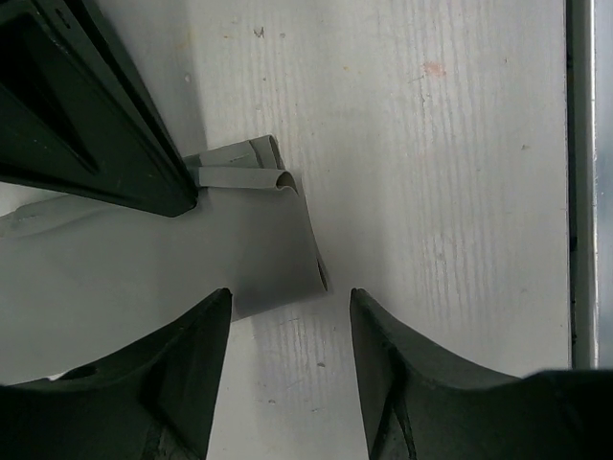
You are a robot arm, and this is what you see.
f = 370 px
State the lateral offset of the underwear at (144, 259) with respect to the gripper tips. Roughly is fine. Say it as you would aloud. seventy-one millimetres left
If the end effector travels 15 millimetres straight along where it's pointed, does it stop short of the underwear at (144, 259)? yes
